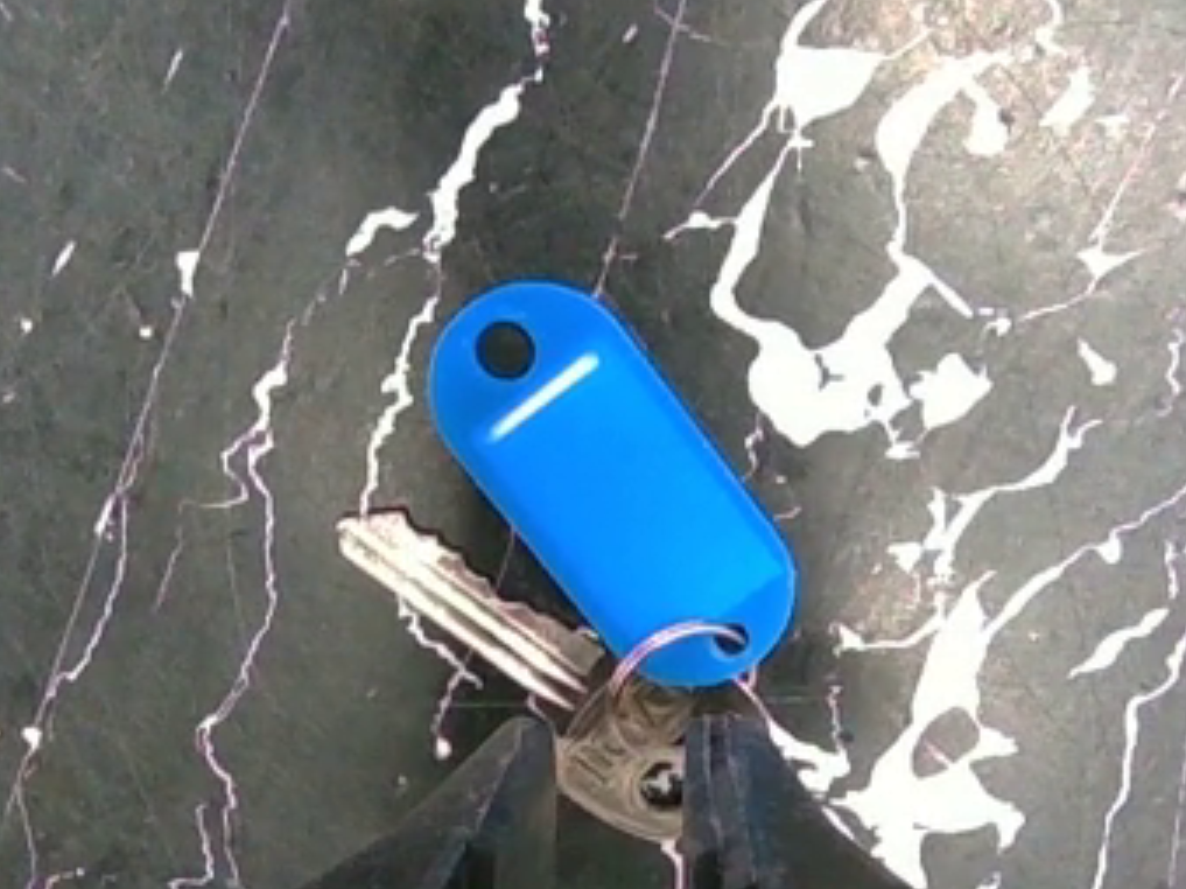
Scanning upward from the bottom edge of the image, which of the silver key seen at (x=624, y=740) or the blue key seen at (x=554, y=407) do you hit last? The blue key
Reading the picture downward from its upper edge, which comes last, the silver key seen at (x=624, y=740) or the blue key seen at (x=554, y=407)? The silver key
